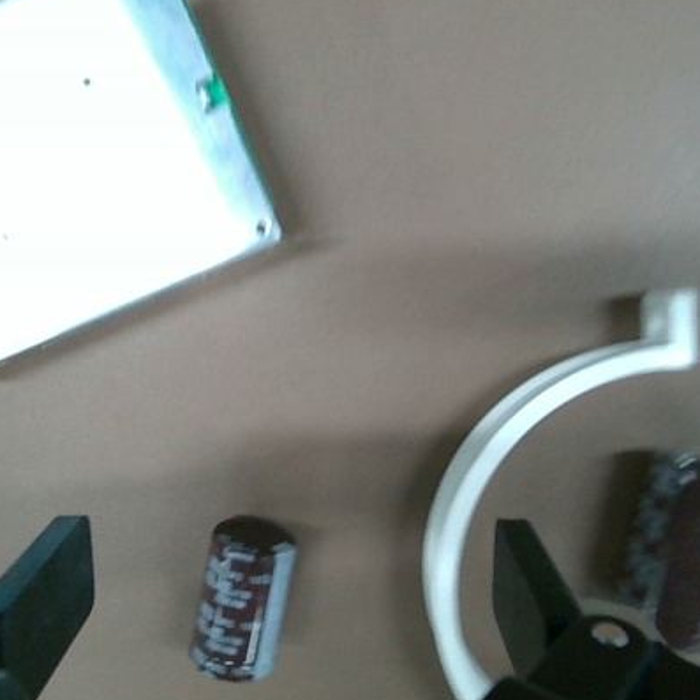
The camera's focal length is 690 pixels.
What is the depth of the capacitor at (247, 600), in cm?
23.5
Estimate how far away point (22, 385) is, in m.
0.25
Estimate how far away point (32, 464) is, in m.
0.25
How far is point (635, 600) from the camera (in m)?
0.24
